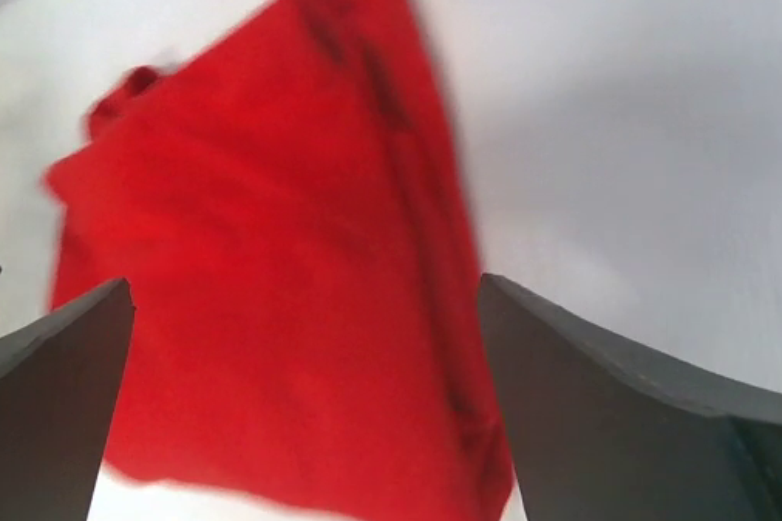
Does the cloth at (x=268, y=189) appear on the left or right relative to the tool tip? Left.
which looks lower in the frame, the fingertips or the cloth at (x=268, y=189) The fingertips.
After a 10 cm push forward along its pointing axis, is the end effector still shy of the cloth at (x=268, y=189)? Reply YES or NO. NO.
